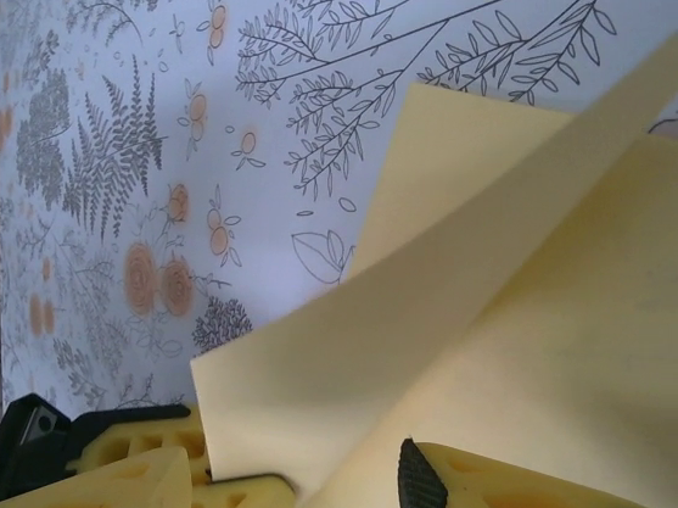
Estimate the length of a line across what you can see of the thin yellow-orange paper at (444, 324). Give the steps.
Physical size ≈ 9.4 cm
Edges: (193, 372), (634, 288)
Apparent size = √((634 - 193)² + (372 - 288)²) = 449 px
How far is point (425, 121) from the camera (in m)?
0.12
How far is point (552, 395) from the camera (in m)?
0.10
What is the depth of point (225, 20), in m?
0.19
